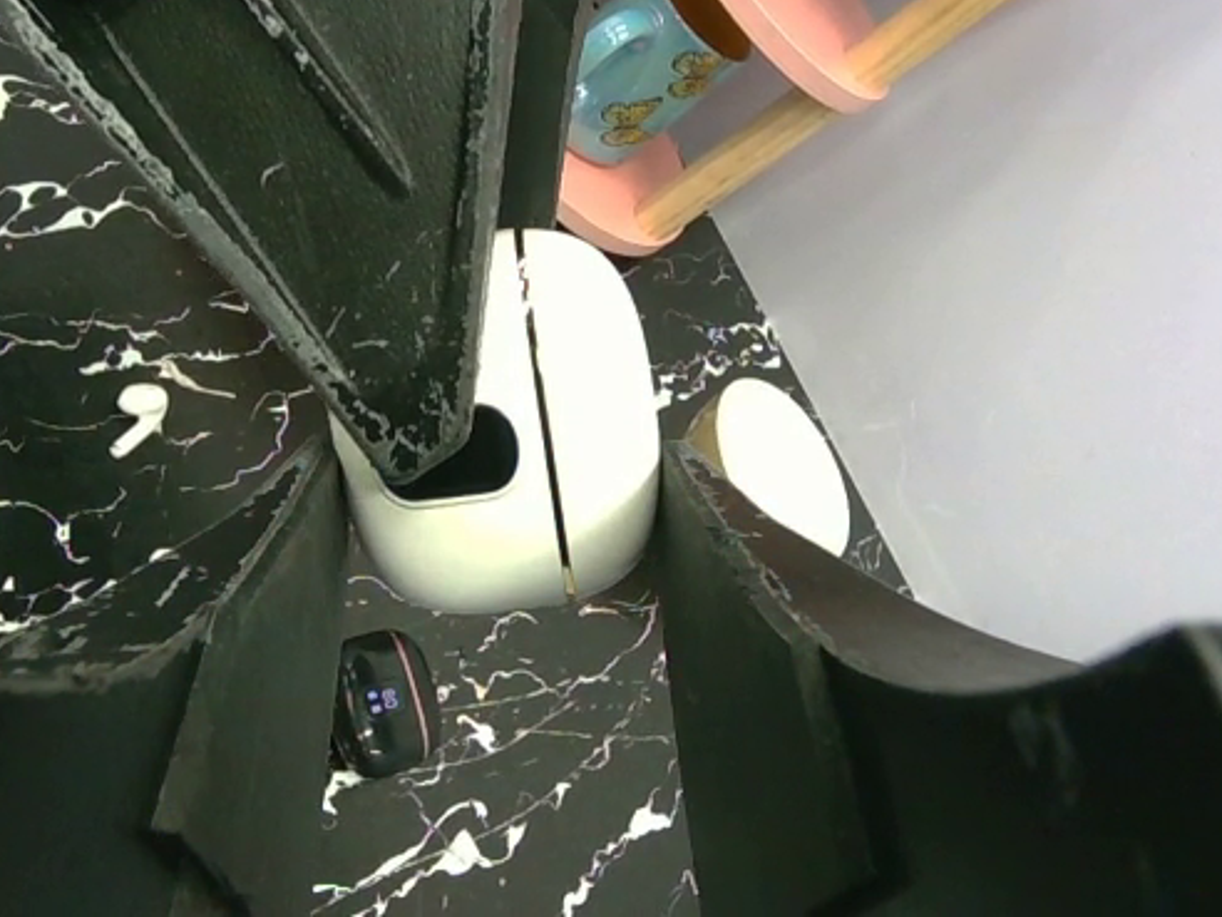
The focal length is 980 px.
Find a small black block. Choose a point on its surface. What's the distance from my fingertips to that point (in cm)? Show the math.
Where the fingertips would meet: at (502, 458), depth ≈ 14.9 cm
Small black block: at (373, 697), depth ≈ 37.2 cm
Forward = object depth - fingertip depth = 37.2 - 14.9 = 22.3 cm
Right of the fingertips ≈ -5.2 cm
Down from the fingertips ≈ 12.1 cm
Distance = sqrt(forward^2 + right^2 + down^2) = sqrt(22.3^2 + (-5.2)^2 + 12.1^2) = 25.9 cm
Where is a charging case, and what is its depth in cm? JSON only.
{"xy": [517, 470], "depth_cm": 12.7}
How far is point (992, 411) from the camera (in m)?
0.659
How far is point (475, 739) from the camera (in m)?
0.416
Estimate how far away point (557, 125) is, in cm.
15.9
